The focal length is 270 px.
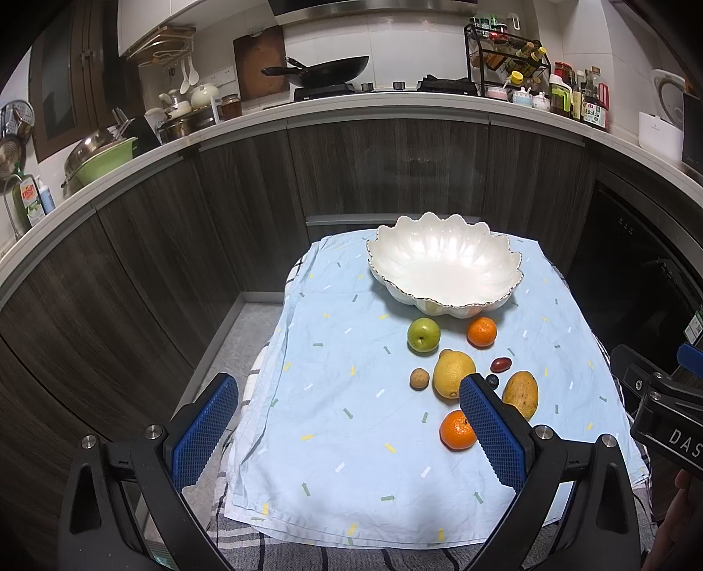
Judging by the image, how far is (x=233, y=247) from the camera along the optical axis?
99.7 centimetres

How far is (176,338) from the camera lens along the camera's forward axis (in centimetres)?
75.7

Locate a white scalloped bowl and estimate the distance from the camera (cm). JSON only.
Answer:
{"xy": [444, 264], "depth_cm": 51.3}

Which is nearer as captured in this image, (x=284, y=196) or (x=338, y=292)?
(x=338, y=292)

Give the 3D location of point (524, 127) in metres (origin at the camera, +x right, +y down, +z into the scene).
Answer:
(0.502, -0.489, 0.530)

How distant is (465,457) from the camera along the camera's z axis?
0.247 meters

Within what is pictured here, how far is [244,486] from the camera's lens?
236 mm

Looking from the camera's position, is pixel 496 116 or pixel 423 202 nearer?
pixel 496 116

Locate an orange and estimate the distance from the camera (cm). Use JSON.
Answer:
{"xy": [481, 332], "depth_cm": 35.0}

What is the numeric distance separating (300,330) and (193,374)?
67.5 centimetres

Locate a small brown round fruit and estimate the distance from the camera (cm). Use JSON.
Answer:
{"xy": [418, 379], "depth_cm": 31.8}

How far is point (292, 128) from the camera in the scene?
2.180 ft

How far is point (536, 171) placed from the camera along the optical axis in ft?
1.998

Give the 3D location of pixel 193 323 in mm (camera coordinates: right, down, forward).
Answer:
(-550, 86, 850)

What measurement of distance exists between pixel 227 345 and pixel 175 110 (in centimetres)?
120.4

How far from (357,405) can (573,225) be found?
94.4 centimetres

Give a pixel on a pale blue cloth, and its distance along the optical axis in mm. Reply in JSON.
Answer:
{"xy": [334, 466], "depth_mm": 262}

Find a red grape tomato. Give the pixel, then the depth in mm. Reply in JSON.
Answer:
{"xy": [501, 363], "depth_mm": 321}

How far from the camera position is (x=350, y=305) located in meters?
0.454

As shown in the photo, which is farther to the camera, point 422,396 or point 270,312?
point 270,312

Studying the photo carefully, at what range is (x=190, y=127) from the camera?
0.990m

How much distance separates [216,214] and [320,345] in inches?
30.91
